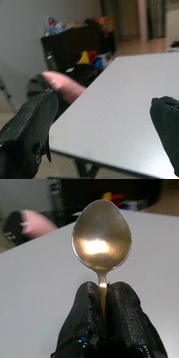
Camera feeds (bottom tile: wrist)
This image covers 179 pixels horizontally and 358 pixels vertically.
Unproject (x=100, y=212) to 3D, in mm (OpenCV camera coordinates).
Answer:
(8, -38, 126)

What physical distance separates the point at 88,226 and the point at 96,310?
0.233 ft

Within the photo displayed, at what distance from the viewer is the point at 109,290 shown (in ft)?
0.315

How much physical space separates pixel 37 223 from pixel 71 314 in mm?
912

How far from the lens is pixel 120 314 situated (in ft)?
0.224

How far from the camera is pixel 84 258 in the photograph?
12.2cm

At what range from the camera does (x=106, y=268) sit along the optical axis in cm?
12.0

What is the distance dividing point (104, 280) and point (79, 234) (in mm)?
35

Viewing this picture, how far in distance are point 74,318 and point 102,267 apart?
58 millimetres

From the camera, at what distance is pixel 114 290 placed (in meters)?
0.087

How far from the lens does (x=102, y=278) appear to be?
118 millimetres

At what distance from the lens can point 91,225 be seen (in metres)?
0.125

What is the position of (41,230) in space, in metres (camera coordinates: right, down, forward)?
(-0.234, -0.187, 0.898)

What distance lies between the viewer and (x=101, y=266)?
0.121 m

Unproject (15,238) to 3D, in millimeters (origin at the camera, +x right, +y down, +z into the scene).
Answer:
(-333, -135, 836)

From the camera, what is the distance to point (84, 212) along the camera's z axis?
5.04 inches
